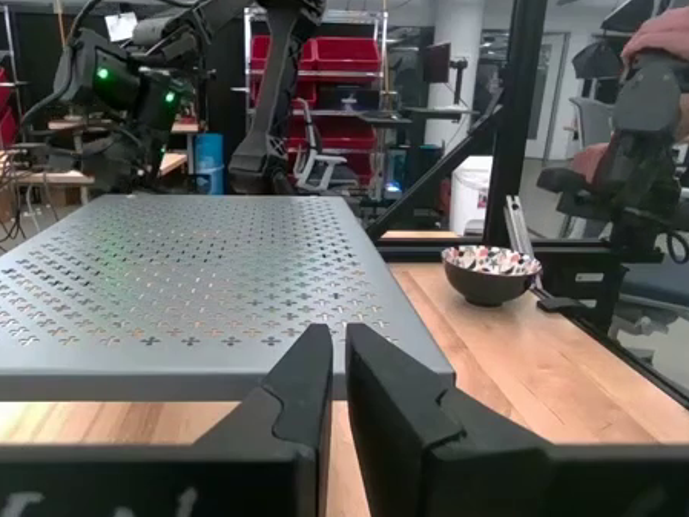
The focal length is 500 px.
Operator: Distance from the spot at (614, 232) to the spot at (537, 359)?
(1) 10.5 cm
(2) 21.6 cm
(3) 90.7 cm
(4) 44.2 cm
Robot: 4
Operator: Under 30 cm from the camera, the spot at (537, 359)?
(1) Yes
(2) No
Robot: 2
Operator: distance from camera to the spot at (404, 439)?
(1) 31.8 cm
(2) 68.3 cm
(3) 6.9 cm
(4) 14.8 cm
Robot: 3
